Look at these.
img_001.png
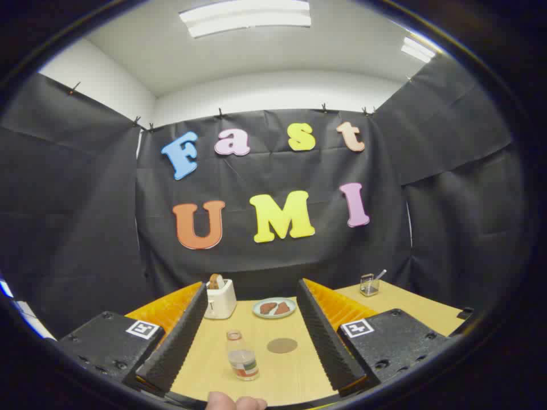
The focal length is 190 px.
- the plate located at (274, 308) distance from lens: 71.4 centimeters
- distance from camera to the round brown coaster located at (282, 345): 42.1 centimeters
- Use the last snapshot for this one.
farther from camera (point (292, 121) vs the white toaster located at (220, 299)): point (292, 121)
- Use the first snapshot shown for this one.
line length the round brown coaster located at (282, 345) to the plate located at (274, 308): 29.5 centimeters
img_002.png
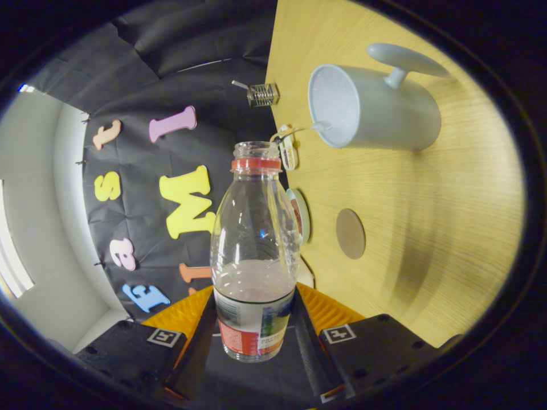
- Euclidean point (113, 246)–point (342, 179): 135.3 centimeters
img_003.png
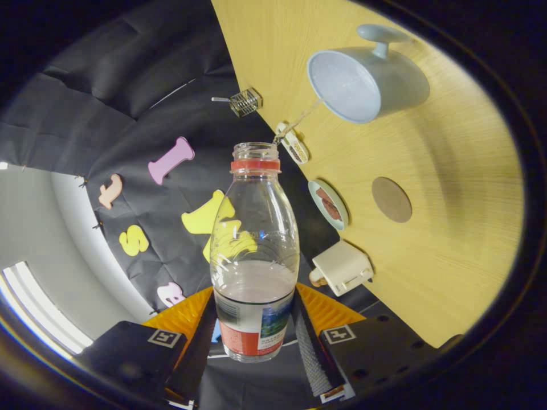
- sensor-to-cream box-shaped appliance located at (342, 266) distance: 52.1 centimeters
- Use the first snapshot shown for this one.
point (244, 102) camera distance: 169.8 centimeters
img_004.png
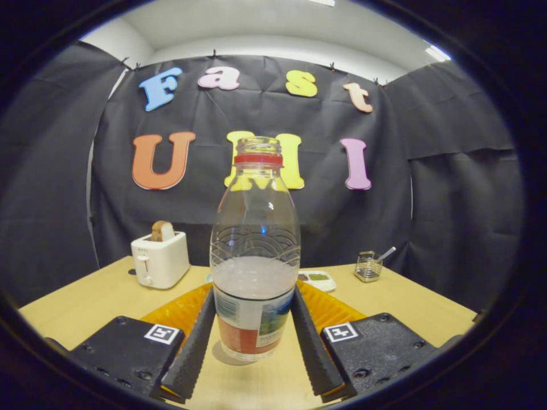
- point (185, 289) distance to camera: 45.5 centimeters
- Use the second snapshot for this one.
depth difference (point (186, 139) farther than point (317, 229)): 31.0 centimeters
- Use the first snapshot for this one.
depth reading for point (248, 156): 115.8 centimeters
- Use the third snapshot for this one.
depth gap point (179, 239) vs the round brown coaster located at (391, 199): 59.6 centimeters
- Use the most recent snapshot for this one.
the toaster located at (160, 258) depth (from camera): 41.9 centimeters
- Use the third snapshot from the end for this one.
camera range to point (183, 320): 7.7 centimeters
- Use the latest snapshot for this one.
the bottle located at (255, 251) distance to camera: 9.5 centimeters
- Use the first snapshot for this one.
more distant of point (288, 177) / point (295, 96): point (295, 96)
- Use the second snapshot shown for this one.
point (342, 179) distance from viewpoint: 31.7 centimeters
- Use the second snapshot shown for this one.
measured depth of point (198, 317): 8.4 centimeters
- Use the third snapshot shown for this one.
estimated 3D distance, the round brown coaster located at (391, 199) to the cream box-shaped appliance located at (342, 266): 31.9 centimeters
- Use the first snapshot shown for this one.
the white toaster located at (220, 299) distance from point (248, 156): 95.2 centimeters
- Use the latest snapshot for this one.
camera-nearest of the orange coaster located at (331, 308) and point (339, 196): the orange coaster located at (331, 308)
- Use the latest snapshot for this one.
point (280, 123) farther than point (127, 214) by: 18.1 centimeters
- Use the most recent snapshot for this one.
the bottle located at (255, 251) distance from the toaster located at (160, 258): 45.8 centimeters
